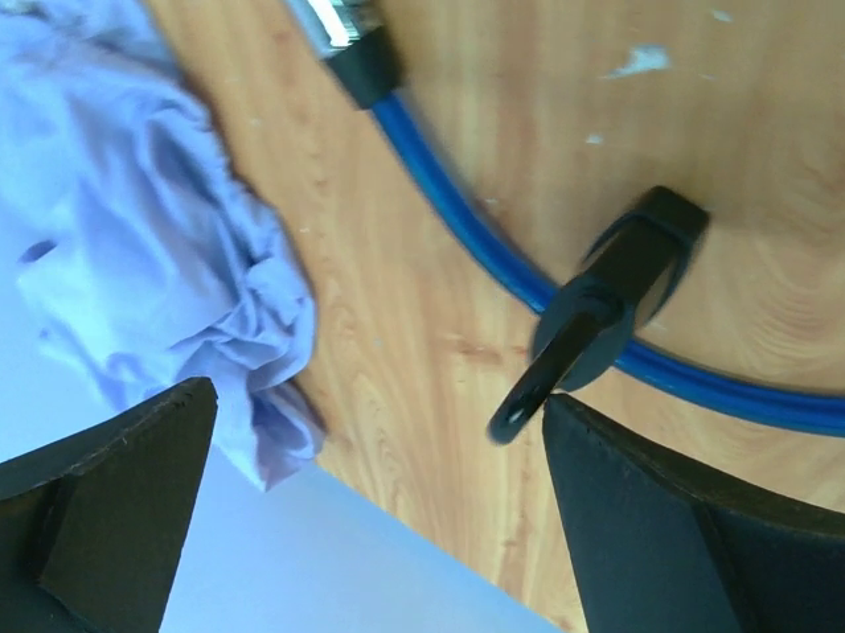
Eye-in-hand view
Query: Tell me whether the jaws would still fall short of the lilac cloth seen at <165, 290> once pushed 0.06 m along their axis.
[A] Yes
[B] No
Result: A
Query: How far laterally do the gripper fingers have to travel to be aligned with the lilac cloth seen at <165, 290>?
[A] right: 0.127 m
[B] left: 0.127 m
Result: B
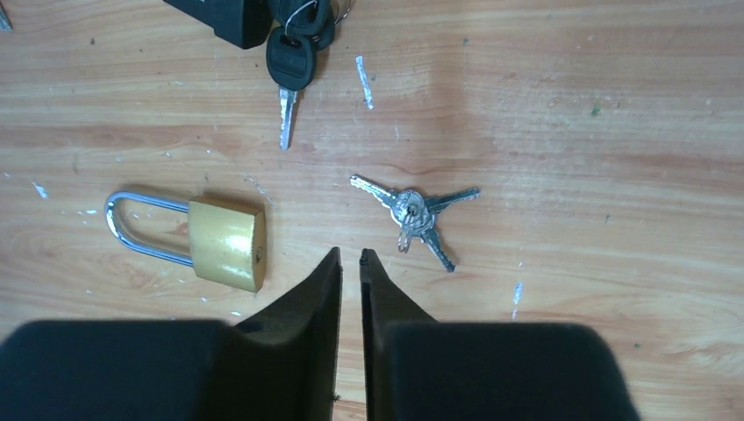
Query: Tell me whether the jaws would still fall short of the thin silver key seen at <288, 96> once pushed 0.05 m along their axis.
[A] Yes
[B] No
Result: A
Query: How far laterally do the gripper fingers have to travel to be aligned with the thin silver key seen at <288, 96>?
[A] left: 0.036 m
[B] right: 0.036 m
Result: A
